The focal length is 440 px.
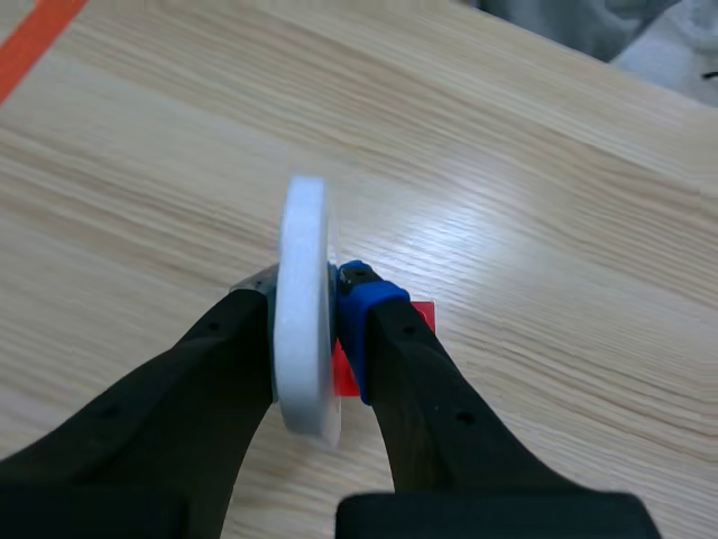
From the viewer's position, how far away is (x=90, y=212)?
0.692 ft

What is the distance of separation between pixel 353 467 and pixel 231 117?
19.4 centimetres

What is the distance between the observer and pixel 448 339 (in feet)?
0.746

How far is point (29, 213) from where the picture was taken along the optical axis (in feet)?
0.672

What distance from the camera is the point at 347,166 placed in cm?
24.9

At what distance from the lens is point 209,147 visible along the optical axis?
0.236 m

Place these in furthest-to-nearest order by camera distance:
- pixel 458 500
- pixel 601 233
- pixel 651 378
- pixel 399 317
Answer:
1. pixel 601 233
2. pixel 651 378
3. pixel 399 317
4. pixel 458 500

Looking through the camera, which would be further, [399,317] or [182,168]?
[182,168]

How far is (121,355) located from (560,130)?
290 millimetres

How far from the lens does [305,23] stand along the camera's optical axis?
279 millimetres

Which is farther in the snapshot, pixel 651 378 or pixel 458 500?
pixel 651 378

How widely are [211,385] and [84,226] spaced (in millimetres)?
171

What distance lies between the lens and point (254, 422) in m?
0.105

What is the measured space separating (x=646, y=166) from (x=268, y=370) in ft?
0.993

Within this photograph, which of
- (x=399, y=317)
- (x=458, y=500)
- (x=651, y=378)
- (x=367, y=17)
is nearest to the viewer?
(x=458, y=500)

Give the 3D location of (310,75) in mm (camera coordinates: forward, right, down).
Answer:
(265, -34, -116)

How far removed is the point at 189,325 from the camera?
204 mm

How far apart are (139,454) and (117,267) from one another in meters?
0.169

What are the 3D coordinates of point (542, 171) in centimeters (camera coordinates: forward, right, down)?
(27.8, 11.2, -6.1)

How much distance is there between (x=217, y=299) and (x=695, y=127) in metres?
0.356

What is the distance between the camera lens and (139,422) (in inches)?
2.44

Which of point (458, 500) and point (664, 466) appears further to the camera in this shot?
point (664, 466)

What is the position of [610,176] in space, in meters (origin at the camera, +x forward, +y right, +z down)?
(0.288, 0.162, -0.060)
